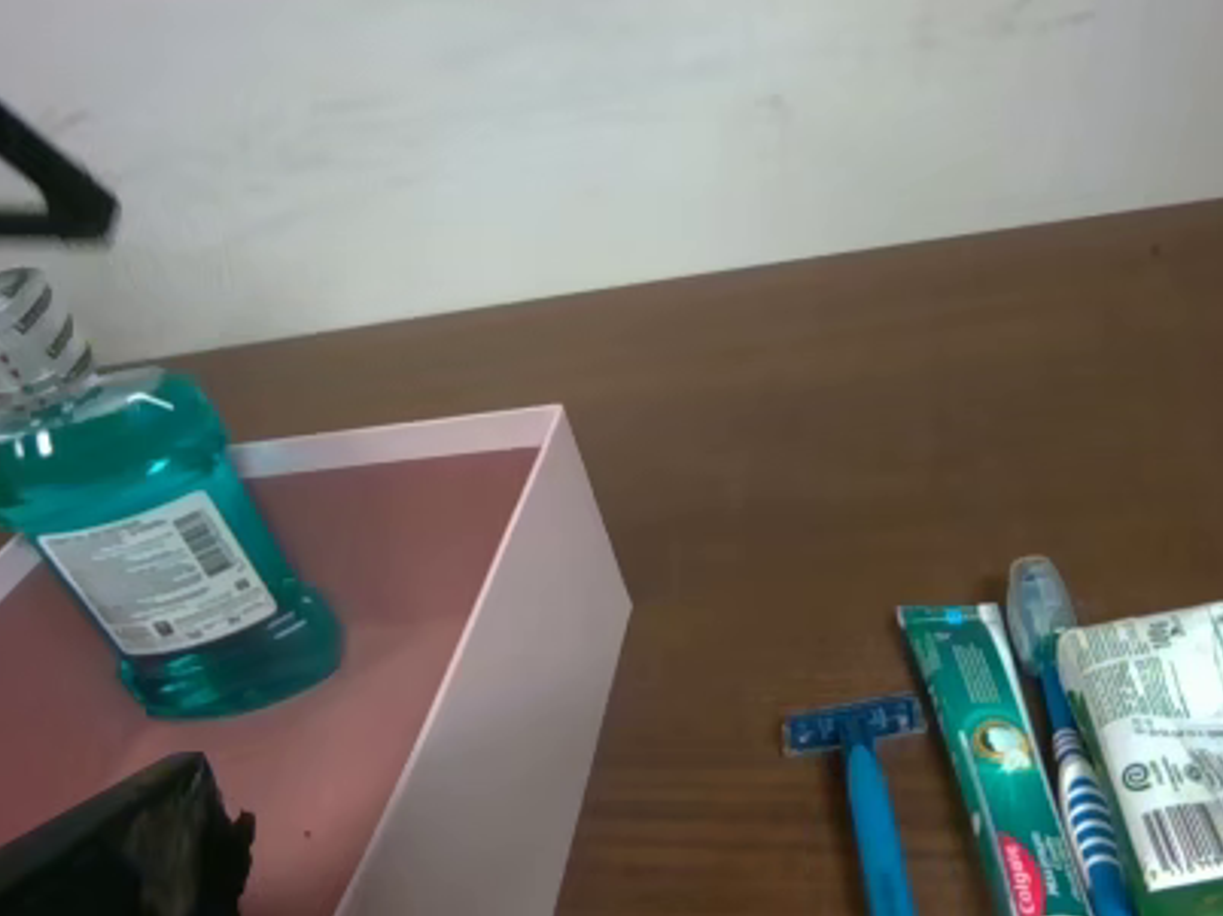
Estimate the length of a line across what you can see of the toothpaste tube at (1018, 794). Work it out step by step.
Actual size ≈ 2.1 cm
Opposite edges: (969, 810), (1047, 785)
Size in the image = sqrt((1047 - 969)^2 + (810 - 785)^2) = 82 px
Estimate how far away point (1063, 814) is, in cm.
25.1
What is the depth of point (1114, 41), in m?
0.53
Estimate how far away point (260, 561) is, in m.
0.33
